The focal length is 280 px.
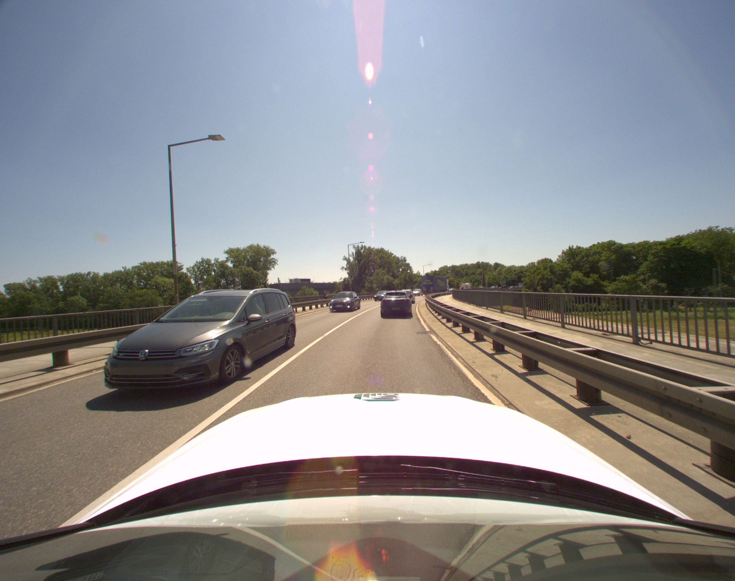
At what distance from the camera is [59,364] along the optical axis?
19.6ft

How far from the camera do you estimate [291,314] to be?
24.5 feet

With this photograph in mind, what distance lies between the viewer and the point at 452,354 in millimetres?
6057

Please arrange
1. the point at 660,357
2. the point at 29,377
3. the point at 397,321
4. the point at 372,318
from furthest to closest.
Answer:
1. the point at 372,318
2. the point at 397,321
3. the point at 29,377
4. the point at 660,357

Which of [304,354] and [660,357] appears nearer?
[660,357]

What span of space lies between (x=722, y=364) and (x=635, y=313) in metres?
1.66

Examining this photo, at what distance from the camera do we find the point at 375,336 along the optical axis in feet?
29.2

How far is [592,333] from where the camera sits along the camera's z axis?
6866 mm

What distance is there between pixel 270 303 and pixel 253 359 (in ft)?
8.64

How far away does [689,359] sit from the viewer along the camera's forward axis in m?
4.39

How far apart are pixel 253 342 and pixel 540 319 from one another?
9323 mm

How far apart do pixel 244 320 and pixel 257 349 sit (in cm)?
69

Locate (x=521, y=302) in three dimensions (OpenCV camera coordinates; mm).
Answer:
(5785, 525, 10704)

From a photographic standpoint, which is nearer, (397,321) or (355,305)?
(397,321)

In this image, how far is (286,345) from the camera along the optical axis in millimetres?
7771

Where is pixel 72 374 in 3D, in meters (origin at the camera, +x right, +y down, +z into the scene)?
(-5.80, 1.63, 5.32)

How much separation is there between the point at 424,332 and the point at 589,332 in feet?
15.0

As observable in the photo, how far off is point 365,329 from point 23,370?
28.5ft

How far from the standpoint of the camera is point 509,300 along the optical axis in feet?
38.6

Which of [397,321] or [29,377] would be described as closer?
[29,377]

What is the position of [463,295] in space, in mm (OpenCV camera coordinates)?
(7281, 505, 22079)

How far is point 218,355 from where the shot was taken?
4.63m

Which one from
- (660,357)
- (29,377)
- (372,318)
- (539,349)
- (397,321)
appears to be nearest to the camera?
(539,349)
